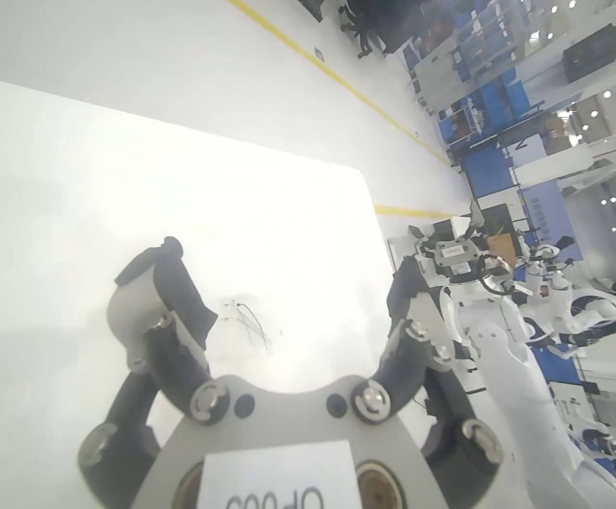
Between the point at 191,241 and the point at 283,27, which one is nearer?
the point at 191,241

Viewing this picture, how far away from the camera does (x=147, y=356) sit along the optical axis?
74 mm

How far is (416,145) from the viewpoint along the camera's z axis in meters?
3.82

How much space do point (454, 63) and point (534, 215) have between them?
3.64 meters

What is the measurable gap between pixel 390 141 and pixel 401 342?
11.799ft

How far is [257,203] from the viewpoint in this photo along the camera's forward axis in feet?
1.42

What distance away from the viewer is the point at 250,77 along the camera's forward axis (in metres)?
1.46

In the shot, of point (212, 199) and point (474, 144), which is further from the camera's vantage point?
point (474, 144)

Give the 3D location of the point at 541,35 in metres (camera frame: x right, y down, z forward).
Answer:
(4.192, -3.704, 3.667)

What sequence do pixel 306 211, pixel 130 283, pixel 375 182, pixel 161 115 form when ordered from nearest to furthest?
pixel 130 283 → pixel 306 211 → pixel 161 115 → pixel 375 182

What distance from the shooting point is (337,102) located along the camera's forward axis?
2216 mm

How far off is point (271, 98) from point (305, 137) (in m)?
0.36

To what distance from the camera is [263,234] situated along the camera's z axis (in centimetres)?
42.4

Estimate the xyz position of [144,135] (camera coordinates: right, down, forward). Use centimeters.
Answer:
(-23.0, -17.7, 32.4)

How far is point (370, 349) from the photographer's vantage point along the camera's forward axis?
1.846 ft

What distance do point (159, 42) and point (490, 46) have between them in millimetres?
5526

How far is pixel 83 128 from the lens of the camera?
0.28m

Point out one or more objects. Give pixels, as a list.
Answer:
- zip ties (248,325)
